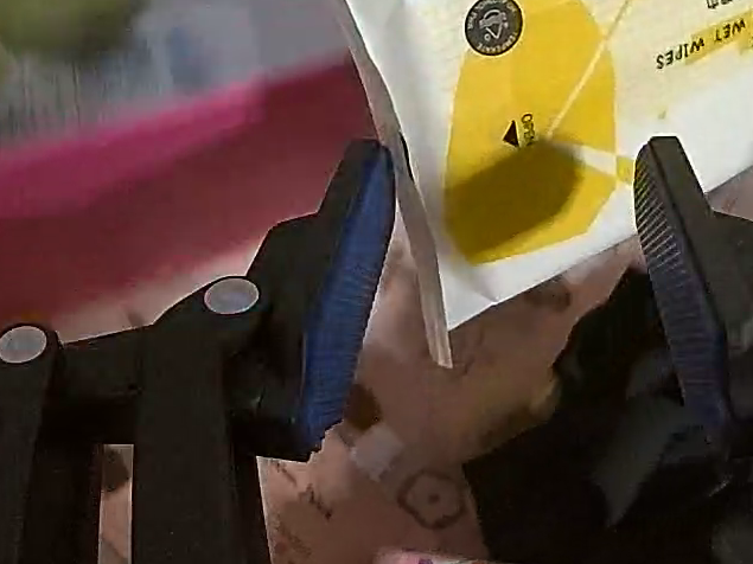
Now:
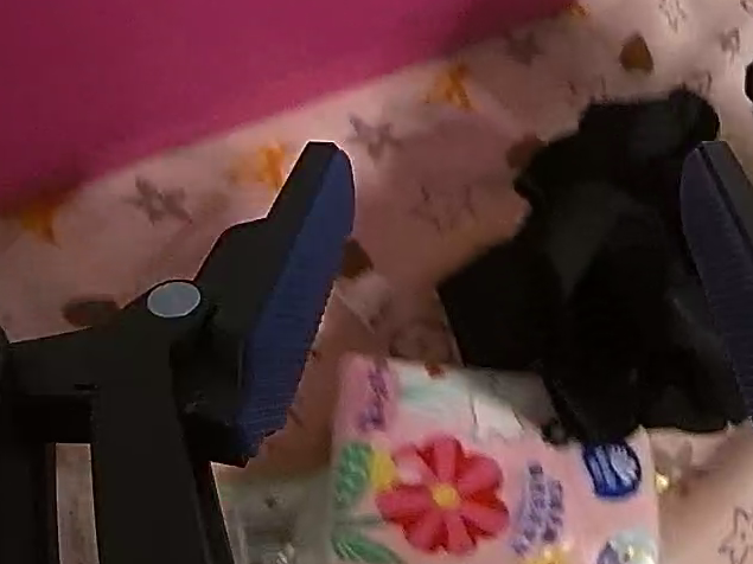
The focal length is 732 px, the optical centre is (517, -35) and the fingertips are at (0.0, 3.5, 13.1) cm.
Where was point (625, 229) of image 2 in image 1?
[677, 445]
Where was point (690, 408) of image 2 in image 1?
out of view
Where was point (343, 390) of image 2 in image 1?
out of view
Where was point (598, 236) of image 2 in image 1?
[651, 456]
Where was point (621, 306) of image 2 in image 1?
[667, 517]
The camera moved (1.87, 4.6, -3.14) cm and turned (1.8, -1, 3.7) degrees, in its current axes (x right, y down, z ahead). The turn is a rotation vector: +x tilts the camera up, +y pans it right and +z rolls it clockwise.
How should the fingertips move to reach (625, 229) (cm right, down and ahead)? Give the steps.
In image 1: (677, 445)
Lens distortion: too large to triangulate
Depth by eye ≈ 15.5 cm
Right of the camera ≈ 2.4 cm
Down from the camera ≈ 5.9 cm
From the fingertips = (right, down, depth) - fingertips = (2.4, 5.9, 15.5) - (0.0, 3.5, 13.1) = (2.4, 2.4, 2.4) cm
Would closing now pinch that exact spot? no
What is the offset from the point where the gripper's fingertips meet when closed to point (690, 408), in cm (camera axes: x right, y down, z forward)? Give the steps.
In image 1: out of view, so can't triangulate
Depth by eye ≈ 14.0 cm
Right of the camera ≈ 3.9 cm
Down from the camera ≈ 10.0 cm
From the fingertips = (right, down, depth) - fingertips = (3.9, 10.0, 14.0) - (0.0, 3.5, 13.1) = (3.9, 6.5, 0.9) cm
Would closing now pinch that exact spot? no
